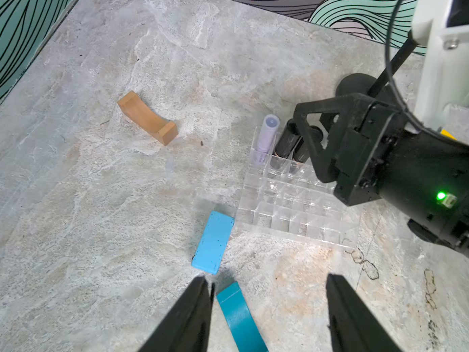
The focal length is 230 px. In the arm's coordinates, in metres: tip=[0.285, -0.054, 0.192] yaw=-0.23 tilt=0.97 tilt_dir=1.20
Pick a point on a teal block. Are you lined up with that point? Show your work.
Teal block: at (238, 320)
Where the gripper would land, going straight down: (237, 286)
Error right in the image ≈ 0.002 m
Error up in the image ≈ -0.028 m
Image right, in the arm's axes = (cos(yaw), sin(yaw)) = (cos(-0.23), sin(-0.23)) = (0.974, -0.228)
Image up, in the arm's axes = (-sin(yaw), cos(yaw)) = (0.228, 0.974)
Move = error right × image right + error up × image up = 0.002 × (0.974, -0.228) + (-0.028) × (0.228, 0.974) = (-0.004, -0.028) m
Goal = tip + move = (0.285, -0.054) + (-0.004, -0.028) = (0.281, -0.082) m
Distance to move = √((-0.004)² + (-0.028)²) = 0.028 m
Lined up (within 0.02 m)? 0.028 ≥ 0.02, so no
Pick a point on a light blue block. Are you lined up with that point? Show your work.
Light blue block: at (213, 241)
Where the gripper would land, going straight down: (237, 286)
Error right in the image ≈ -0.029 m
Error up in the image ≈ 0.040 m
Image right, in the arm's axes = (cos(yaw), sin(yaw)) = (cos(-0.23), sin(-0.23)) = (0.974, -0.228)
Image up, in the arm's axes = (-sin(yaw), cos(yaw)) = (0.228, 0.974)
Move = error right × image right + error up × image up = -0.029 × (0.974, -0.228) + 0.040 × (0.228, 0.974) = (-0.019, 0.046) m
Goal = tip + move = (0.285, -0.054) + (-0.019, 0.046) = (0.266, -0.008) m
Distance to move = √((-0.019)² + 0.046²) = 0.050 m
Lined up (within 0.02 m)? 0.050 ≥ 0.02, so no
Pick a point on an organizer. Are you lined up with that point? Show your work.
Organizer: at (294, 204)
Where the gripper would land, going straight down: (237, 286)
Error right in the image ≈ 0.072 m
Error up in the image ≈ 0.092 m
Image right, in the arm's axes = (cos(yaw), sin(yaw)) = (cos(-0.23), sin(-0.23)) = (0.974, -0.228)
Image up, in the arm's axes = (-sin(yaw), cos(yaw)) = (0.228, 0.974)
Move = error right × image right + error up × image up = 0.072 × (0.974, -0.228) + 0.092 × (0.228, 0.974) = (0.091, 0.073) m
Goal = tip + move = (0.285, -0.054) + (0.091, 0.073) = (0.376, 0.019) m
Distance to move = √(0.091² + 0.073²) = 0.117 m
Lined up (within 0.02 m)? 0.117 ≥ 0.02, so no
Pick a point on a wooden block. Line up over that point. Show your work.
Wooden block: at (149, 118)
Where the gripper would land, going straight down: (237, 286)
Error right in the image ≈ -0.129 m
Error up in the image ≈ 0.187 m
Image right, in the arm's axes = (cos(yaw), sin(yaw)) = (cos(-0.23), sin(-0.23)) = (0.974, -0.228)
Image up, in the arm's axes = (-sin(yaw), cos(yaw)) = (0.228, 0.974)
Move = error right × image right + error up × image up = -0.129 × (0.974, -0.228) + 0.187 × (0.228, 0.974) = (-0.083, 0.212) m
Goal = tip + move = (0.285, -0.054) + (-0.083, 0.212) = (0.202, 0.158) m
Distance to move = √((-0.083)² + 0.212²) = 0.228 m
Lined up before moving (within 0.02 m)? 0.228 ≥ 0.02, so no
